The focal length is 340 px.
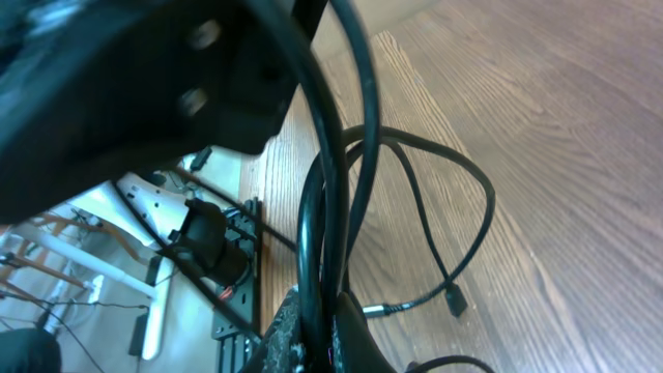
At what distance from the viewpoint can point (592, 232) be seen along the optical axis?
0.365 metres

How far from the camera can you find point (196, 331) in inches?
64.39

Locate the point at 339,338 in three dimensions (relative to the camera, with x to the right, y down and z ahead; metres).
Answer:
(0.002, 0.031, 0.067)

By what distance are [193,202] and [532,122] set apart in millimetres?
488

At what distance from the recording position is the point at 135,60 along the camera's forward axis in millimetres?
67

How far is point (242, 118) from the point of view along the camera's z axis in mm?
120

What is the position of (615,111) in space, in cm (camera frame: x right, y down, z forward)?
(38.0, -9.7, 44.0)

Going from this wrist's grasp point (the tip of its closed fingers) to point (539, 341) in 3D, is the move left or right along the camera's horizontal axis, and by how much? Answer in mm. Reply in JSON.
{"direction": "right", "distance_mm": 207}

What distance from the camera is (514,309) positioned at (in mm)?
354

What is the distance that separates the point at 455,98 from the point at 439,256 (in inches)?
11.96

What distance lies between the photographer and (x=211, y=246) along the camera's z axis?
432 millimetres

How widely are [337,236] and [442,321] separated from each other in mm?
351

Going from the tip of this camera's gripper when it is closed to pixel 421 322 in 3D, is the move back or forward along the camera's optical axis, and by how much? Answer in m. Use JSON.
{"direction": "forward", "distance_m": 0.292}

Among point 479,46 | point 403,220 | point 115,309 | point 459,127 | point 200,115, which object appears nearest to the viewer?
point 200,115

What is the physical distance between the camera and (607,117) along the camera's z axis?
44.0 cm

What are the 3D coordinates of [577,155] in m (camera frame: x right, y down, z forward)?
(0.319, -0.037, 0.427)

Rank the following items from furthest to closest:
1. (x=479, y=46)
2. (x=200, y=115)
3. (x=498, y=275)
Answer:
(x=479, y=46) → (x=498, y=275) → (x=200, y=115)

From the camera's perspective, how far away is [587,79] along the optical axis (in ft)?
1.614

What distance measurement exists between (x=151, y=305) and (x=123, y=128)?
7.041 feet

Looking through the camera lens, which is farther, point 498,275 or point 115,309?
point 115,309

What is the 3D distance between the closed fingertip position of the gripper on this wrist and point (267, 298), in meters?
0.440

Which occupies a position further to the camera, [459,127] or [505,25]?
[505,25]

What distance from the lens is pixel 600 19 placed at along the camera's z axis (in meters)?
0.555

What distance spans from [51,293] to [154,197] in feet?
9.482

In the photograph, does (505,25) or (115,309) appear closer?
(505,25)

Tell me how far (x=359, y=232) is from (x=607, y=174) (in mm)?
316

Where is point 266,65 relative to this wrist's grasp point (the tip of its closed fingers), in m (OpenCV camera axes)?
(-0.021, -0.075, 0.020)
